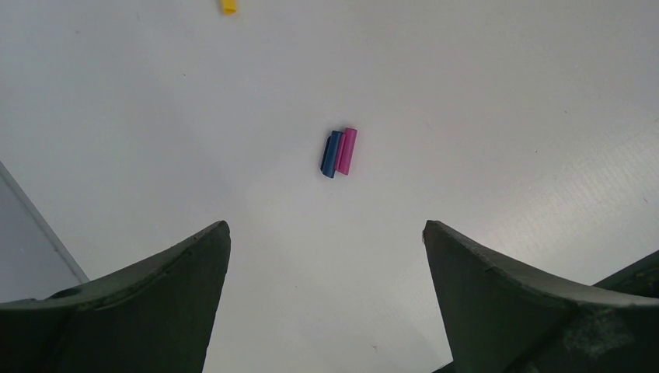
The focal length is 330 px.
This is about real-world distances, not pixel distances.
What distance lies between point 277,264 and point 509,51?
0.920ft

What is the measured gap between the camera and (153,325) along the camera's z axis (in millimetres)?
85

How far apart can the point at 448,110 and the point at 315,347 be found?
0.260m

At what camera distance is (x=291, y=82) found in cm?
30.6

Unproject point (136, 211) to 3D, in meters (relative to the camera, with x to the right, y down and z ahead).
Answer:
(-0.208, 0.026, 0.354)

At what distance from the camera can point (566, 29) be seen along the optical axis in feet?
0.853

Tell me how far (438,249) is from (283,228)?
21.6 centimetres

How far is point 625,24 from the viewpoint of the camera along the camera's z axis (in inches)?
9.95

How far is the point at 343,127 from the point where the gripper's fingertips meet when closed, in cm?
17.0

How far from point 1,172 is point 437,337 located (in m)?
0.529

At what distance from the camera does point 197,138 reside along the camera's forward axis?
0.330m

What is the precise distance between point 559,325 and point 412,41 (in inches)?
10.55

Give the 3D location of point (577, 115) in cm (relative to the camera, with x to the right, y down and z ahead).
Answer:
(19.8, -5.8, 26.7)

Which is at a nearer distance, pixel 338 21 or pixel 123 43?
pixel 338 21

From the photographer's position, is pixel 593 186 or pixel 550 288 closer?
pixel 550 288

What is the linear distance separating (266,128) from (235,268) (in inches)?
5.74

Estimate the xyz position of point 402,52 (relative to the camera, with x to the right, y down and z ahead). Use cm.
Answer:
(6.1, -11.6, 28.5)

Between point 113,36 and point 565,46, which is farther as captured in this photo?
point 113,36

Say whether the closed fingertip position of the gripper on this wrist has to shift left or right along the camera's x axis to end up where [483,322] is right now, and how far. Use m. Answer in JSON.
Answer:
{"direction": "right", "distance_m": 0.044}

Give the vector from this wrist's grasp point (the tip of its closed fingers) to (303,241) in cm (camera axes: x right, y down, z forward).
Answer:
(-2.5, 3.4, 17.5)

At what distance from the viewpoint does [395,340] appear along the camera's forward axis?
1.052 feet

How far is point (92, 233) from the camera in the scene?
1.208ft

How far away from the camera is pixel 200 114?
326 millimetres

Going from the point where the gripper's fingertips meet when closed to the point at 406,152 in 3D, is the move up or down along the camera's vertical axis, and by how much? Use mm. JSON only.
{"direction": "up", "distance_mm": 49}

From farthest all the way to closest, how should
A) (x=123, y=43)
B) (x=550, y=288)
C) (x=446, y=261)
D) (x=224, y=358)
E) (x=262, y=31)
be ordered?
(x=224, y=358)
(x=123, y=43)
(x=262, y=31)
(x=446, y=261)
(x=550, y=288)

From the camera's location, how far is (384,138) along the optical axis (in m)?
0.297

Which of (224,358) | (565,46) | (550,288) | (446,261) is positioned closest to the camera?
(550,288)
